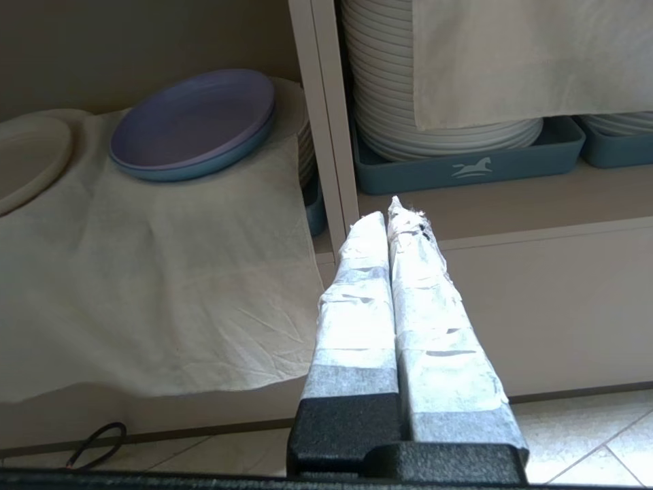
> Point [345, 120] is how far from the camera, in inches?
About 13.9 in from the camera.
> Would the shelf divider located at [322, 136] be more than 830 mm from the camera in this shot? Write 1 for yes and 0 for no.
0
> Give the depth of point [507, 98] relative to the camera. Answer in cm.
Its depth is about 43.1 cm.
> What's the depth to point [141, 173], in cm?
About 45.3 cm.
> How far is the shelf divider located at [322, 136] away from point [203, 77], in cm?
28.7 cm or so.
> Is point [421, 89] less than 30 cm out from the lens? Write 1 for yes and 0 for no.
0
